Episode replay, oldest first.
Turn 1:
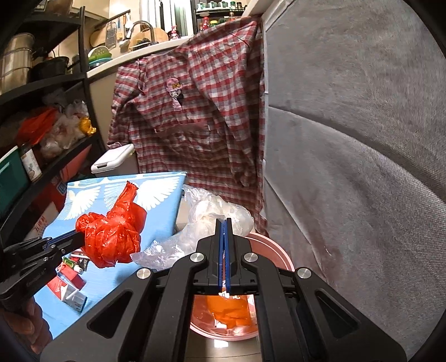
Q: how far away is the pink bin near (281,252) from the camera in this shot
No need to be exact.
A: about 0.32m
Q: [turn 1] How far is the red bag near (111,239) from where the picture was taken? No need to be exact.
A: about 0.16m
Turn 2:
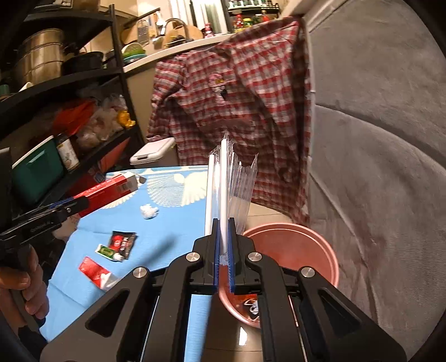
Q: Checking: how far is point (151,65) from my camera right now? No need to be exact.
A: about 0.69m
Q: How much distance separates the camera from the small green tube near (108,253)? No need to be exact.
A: about 0.32m
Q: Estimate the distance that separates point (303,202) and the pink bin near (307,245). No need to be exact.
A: about 0.22m
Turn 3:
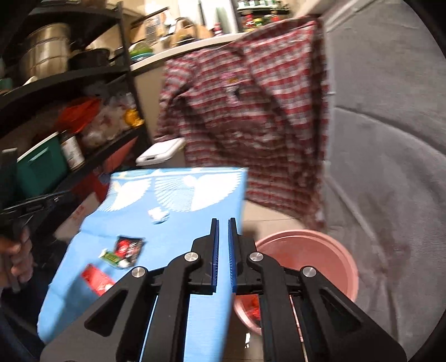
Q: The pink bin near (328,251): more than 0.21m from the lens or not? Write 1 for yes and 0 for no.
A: 1
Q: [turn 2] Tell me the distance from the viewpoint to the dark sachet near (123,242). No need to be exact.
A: about 0.34m
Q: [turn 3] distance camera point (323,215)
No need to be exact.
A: about 0.44m
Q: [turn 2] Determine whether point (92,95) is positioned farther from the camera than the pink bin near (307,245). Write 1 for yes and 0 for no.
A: 1
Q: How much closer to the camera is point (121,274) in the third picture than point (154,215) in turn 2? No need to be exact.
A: 0.15m
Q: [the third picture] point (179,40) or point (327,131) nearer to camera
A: point (327,131)
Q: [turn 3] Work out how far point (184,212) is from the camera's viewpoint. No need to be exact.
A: about 0.42m
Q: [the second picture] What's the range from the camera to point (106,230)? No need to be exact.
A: about 0.38m
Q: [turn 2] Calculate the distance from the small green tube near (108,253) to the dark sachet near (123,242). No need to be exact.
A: about 0.05m
